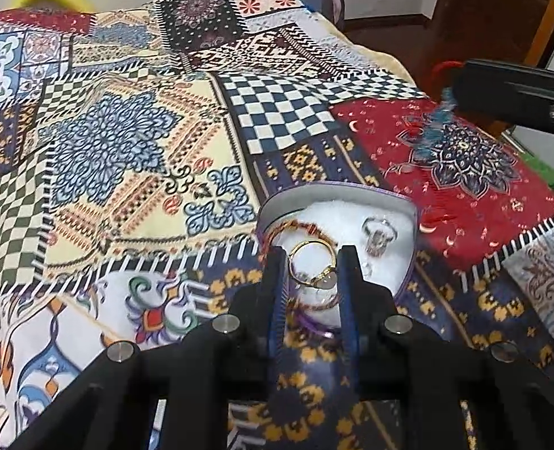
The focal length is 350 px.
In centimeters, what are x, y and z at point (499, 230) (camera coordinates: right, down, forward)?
(16.3, 0.9, 22.1)

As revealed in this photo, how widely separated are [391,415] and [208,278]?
0.454ft

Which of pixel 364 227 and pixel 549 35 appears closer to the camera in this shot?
pixel 364 227

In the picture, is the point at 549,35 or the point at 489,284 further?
the point at 549,35

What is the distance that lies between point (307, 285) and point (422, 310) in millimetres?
76

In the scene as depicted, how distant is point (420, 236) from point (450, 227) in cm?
2.5

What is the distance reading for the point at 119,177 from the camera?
0.245 m

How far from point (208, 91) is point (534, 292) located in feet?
1.063

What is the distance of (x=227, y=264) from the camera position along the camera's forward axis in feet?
0.748

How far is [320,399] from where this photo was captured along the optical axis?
175 mm

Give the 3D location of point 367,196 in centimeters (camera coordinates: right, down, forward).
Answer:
(5.8, -1.8, 21.9)

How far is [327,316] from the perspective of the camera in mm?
175

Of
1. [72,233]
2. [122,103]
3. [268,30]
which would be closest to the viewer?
[72,233]

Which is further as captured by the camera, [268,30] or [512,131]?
[512,131]

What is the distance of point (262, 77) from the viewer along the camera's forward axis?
349 mm

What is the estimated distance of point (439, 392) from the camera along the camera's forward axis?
5.9 centimetres

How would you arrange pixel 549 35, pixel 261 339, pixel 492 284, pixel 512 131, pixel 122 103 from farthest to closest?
1. pixel 512 131
2. pixel 549 35
3. pixel 122 103
4. pixel 492 284
5. pixel 261 339

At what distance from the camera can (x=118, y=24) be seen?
1.762 feet

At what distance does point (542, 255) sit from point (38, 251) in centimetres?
36.7

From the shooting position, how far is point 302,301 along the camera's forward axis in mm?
179

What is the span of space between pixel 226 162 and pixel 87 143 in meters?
0.131

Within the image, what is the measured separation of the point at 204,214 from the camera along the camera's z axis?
245mm

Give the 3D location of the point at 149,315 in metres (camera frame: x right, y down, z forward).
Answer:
(-0.077, 0.056, 0.196)
